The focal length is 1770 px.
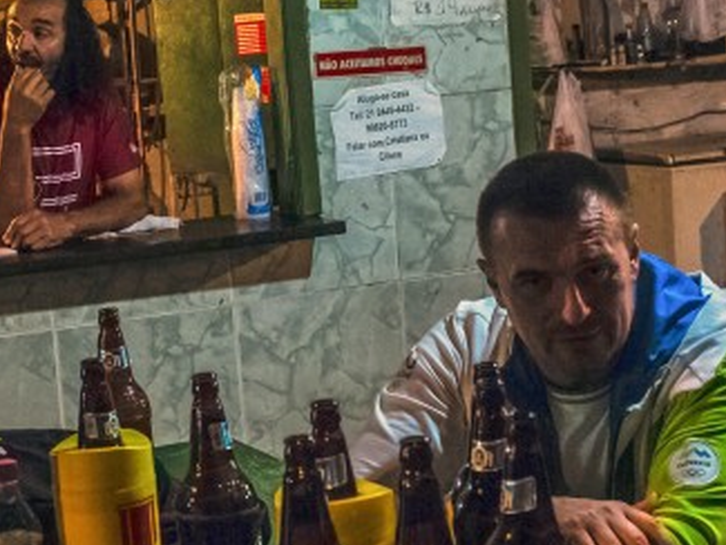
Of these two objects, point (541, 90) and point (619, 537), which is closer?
point (619, 537)

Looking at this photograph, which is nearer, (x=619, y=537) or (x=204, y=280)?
(x=619, y=537)

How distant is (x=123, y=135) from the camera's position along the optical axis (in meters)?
5.95

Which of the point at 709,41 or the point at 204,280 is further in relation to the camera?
the point at 709,41

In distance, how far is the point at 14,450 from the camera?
3.05 metres

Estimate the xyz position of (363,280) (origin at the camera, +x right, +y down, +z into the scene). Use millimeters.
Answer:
(-1, 24, 5662)

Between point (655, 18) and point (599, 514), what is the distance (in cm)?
661

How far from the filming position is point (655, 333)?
121 inches

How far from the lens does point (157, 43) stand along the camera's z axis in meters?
7.47

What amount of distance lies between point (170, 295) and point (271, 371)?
41 cm

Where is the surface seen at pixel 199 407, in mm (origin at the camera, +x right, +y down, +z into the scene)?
(-229, 189, 2483)

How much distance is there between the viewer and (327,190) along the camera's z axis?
5600 millimetres

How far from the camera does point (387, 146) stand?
18.5ft

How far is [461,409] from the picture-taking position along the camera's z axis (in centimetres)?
338

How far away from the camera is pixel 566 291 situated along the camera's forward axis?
10.0 feet

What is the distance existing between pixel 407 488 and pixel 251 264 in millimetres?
3562

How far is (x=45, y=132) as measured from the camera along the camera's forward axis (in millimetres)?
5914

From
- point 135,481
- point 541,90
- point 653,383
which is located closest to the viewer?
point 135,481

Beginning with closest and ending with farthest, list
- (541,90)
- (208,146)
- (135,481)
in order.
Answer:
1. (135,481)
2. (208,146)
3. (541,90)

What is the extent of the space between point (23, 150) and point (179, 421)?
110 cm

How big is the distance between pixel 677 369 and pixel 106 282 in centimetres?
269

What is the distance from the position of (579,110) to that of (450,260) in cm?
130

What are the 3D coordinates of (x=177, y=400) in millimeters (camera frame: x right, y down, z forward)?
(-575, 397, 5482)
